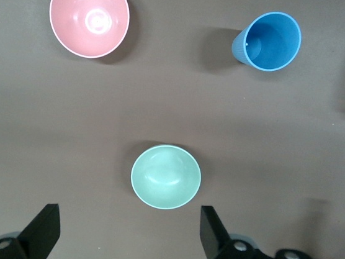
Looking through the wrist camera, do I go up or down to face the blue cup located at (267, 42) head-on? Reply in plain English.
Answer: Up, in the image.
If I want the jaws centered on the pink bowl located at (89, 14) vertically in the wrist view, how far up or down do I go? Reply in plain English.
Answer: Roughly 8.9 in up.
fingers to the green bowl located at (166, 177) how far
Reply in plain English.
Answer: Around 14.1 in to the green bowl located at (166, 177).
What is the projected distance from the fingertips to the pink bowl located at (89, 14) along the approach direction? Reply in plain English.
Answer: It's 12.1 in.
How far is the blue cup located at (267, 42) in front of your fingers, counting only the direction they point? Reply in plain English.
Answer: Still 11.0 in.
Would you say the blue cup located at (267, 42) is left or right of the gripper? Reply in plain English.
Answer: Right.
